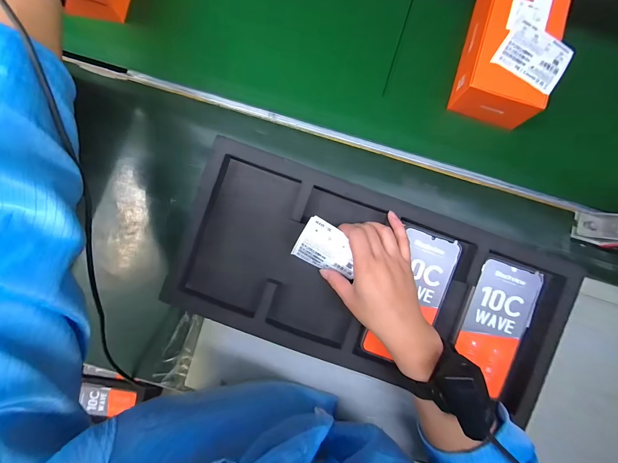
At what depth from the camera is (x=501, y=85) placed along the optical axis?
35.2 centimetres

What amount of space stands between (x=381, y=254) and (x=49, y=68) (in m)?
0.355

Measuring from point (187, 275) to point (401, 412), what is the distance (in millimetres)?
335

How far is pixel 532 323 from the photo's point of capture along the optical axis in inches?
13.90

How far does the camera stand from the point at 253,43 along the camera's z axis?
2.268 ft

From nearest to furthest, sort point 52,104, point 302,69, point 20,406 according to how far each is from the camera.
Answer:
point 20,406 → point 52,104 → point 302,69

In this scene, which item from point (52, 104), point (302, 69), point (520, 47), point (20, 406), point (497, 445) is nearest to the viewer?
point (20, 406)

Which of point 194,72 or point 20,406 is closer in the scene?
point 20,406

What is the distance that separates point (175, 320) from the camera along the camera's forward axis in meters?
0.376

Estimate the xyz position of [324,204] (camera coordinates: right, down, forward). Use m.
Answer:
(0.022, -0.037, 0.376)

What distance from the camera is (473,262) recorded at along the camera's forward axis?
0.348 metres

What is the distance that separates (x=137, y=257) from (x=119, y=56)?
513 millimetres

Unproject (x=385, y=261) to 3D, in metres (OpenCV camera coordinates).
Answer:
(0.084, 0.033, 0.305)

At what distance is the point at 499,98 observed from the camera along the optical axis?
0.360 meters

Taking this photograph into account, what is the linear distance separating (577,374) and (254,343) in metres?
0.435

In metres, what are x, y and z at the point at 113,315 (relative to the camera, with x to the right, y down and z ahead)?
(-0.271, 0.116, 0.380)

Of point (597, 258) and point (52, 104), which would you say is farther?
point (597, 258)

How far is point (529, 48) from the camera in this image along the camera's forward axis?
35.3cm

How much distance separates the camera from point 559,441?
402mm

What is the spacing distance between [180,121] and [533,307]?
1.749ft

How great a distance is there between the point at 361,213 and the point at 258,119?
199 mm

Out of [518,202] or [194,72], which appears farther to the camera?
[194,72]

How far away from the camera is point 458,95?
0.375m
